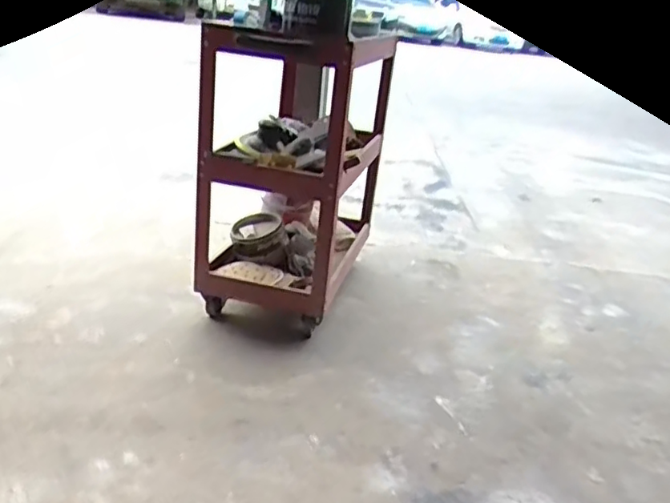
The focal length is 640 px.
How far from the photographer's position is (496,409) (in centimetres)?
136.9

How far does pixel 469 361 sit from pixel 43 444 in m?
0.94

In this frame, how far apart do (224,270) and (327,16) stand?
69.0 centimetres

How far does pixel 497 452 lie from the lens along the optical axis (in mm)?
1272

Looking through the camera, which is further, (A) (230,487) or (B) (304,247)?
(B) (304,247)

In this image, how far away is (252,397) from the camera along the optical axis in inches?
51.25

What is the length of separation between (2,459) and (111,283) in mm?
685

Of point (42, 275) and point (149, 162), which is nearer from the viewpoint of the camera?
point (42, 275)

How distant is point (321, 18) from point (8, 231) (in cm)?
126.4

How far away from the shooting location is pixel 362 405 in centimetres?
133.6

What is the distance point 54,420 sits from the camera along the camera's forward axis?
46.45 inches

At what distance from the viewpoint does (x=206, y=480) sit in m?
1.10

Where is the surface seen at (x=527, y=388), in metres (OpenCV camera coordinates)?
(0.443, 0.316, 1.462)

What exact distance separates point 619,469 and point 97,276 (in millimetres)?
1326

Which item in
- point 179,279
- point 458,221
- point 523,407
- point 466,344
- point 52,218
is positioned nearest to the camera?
point 523,407

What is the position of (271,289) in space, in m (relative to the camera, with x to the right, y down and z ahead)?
(-0.152, 0.091, 1.515)

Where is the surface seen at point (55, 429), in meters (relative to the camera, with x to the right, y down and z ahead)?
(-0.509, 0.325, 1.160)

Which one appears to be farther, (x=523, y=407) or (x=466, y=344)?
(x=466, y=344)

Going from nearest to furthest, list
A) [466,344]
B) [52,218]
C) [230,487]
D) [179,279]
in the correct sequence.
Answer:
1. [230,487]
2. [466,344]
3. [179,279]
4. [52,218]

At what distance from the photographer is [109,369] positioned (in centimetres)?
134.1

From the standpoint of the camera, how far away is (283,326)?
154.7 centimetres

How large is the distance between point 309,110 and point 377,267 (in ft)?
1.59

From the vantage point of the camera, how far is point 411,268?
187.9 cm
